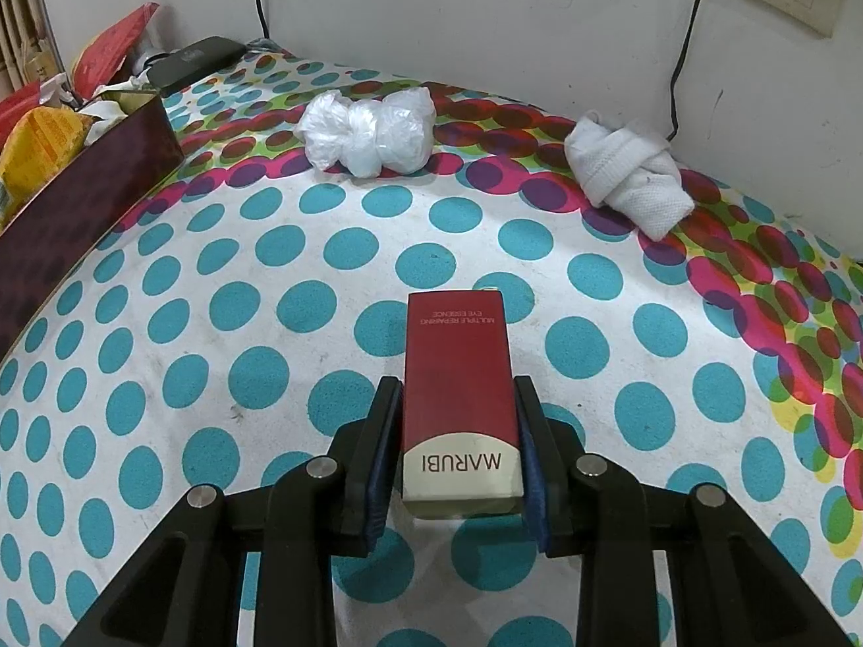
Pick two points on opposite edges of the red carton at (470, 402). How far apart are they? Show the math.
True span: about 2.7 cm
Opposite edges: (404, 407), (514, 399)
Span in pixels = sqrt((514 - 404)^2 + (407 - 399)^2) = 110 px
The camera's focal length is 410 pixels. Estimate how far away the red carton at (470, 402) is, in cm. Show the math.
Distance from the camera = focal length * true span / span in pixels = 410 * 2.7 / 110 = 10.1 cm
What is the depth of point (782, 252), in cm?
16.7
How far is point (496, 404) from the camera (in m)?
0.097
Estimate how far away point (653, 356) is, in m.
0.134
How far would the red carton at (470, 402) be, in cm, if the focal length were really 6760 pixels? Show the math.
Distance from the camera = focal length * true span / span in pixels = 6760 * 2.7 / 110 = 165.9 cm
